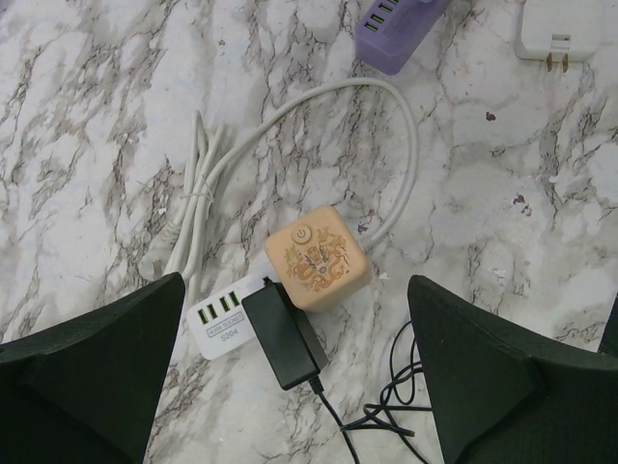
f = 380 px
In image terms, the vertical direction the purple power strip at (393, 28) must move to reach the white power strip at (219, 324) is down.
The vertical direction in the picture that takes the black adapter to the purple power strip at (393, 28) is up.
direction to move the purple power strip at (393, 28) to reach the white power strip at (219, 324), left or right: left
Moving the purple power strip at (393, 28) over to the black adapter requires a horizontal shift in the frame to the left.
